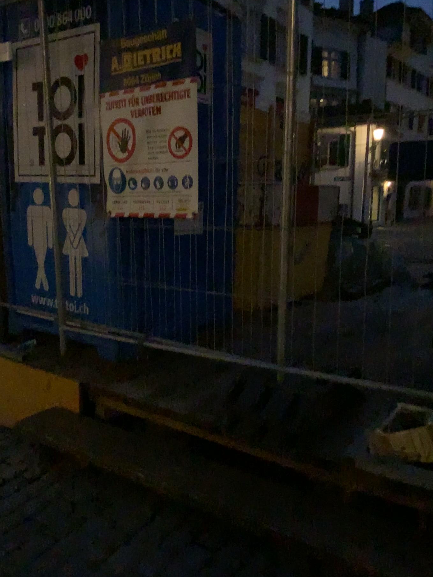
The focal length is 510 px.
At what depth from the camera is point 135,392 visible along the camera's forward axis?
2695mm

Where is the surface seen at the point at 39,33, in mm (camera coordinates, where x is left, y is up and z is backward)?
(1033, 1492, -2931)

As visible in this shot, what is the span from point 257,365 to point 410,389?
2.21 ft

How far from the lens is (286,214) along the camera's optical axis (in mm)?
2081

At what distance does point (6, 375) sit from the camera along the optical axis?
10.9 feet

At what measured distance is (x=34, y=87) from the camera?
9.88ft

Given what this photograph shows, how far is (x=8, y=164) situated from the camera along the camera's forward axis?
334 centimetres

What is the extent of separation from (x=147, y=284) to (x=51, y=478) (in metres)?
1.11

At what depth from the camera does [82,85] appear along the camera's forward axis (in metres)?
2.77

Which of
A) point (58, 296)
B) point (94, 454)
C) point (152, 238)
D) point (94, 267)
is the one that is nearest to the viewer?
point (94, 454)

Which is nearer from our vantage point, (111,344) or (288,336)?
(288,336)

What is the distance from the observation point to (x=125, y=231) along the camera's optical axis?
2.73 meters

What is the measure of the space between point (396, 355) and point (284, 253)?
1.37 m

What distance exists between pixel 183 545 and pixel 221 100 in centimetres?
260

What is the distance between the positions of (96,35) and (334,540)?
8.37 ft

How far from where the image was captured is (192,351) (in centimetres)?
236

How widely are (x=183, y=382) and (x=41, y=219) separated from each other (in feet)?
4.43

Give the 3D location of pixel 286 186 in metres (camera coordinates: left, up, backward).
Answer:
(-0.28, 0.41, -2.05)

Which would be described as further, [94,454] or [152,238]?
[152,238]

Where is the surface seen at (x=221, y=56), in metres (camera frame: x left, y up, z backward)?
(-0.03, 1.45, -3.15)

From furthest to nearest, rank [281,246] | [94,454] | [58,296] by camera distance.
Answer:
[58,296], [94,454], [281,246]

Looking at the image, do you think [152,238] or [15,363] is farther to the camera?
[15,363]

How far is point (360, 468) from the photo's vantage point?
195 centimetres
